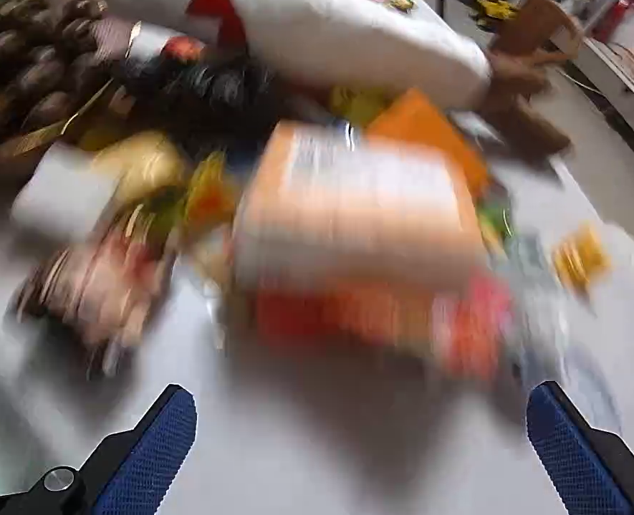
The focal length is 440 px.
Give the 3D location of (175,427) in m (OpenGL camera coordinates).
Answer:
(-0.037, -0.042, -0.101)

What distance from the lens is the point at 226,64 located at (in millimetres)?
240

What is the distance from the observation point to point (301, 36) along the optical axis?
235mm

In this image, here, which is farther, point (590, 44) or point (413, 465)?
point (590, 44)

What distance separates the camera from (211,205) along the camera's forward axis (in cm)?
24.7

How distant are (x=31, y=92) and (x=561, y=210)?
0.433m

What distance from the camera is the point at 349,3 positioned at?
22.7 cm

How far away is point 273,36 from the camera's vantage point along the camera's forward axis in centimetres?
23.4

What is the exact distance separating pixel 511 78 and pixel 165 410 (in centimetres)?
31.6

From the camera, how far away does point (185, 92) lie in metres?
0.236

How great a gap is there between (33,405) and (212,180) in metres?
0.157

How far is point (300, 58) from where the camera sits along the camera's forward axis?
0.812 feet

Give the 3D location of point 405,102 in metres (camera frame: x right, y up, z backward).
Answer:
(0.053, 0.096, -0.257)

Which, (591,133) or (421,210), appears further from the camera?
(591,133)

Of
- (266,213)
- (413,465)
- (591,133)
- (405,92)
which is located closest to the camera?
(266,213)

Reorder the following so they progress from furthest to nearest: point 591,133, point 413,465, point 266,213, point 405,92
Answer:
point 591,133
point 405,92
point 413,465
point 266,213

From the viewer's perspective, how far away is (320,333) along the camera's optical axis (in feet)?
0.781

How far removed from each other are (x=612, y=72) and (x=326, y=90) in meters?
2.730

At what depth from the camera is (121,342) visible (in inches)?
7.13

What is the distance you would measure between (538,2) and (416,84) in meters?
0.971

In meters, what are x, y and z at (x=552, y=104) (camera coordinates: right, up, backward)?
(1.283, 0.869, -2.087)

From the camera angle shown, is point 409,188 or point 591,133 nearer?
point 409,188

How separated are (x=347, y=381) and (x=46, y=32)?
0.288 meters
